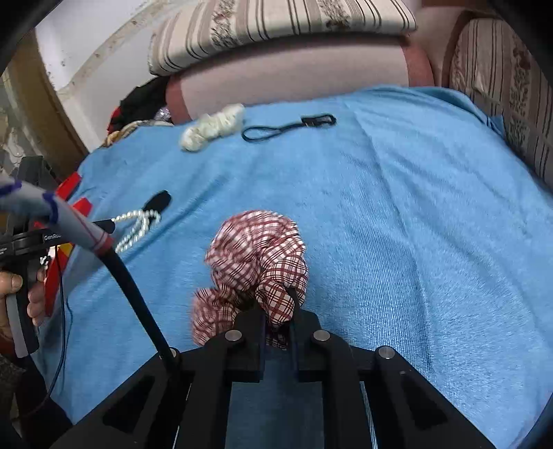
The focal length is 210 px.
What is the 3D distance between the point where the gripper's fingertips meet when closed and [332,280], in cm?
4.2

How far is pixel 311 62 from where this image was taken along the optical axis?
0.38m

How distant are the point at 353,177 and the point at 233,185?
132 mm

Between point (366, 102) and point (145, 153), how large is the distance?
0.51m

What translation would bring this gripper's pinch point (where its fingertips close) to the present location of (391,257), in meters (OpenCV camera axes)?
(0.086, -0.022, 0.009)

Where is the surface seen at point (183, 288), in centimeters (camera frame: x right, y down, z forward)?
(-7.6, 4.3, 16.5)

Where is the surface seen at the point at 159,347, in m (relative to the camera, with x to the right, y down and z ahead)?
(-0.037, 0.036, 0.056)

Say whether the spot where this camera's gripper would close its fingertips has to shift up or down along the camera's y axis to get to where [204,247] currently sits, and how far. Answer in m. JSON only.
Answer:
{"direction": "up", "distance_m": 0.028}

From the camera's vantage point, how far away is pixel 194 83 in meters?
0.45

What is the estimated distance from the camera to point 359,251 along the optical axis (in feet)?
0.49

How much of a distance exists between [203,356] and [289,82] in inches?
22.16

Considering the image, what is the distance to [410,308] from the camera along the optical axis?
11.1cm

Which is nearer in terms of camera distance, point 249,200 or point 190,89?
point 249,200

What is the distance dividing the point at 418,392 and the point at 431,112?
1.451 feet

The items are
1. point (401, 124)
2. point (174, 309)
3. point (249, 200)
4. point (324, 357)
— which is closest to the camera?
point (324, 357)

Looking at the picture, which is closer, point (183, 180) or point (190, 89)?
point (183, 180)

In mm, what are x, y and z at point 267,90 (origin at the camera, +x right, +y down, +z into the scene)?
(-15, -375, 445)

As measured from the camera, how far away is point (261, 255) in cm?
12.1

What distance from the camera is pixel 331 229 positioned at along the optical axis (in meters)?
0.17

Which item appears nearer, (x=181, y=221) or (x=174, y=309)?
(x=174, y=309)

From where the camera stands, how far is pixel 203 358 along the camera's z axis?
0.208ft

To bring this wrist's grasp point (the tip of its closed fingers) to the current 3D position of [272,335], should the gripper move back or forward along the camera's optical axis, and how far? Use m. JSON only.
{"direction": "back", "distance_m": 0.025}

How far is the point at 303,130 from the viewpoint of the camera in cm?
28.4

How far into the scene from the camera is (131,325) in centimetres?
14.9

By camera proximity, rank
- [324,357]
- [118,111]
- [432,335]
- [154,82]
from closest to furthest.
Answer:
[324,357] < [432,335] < [154,82] < [118,111]

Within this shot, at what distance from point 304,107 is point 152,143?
15.41 inches

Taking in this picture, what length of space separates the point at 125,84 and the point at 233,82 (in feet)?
2.32
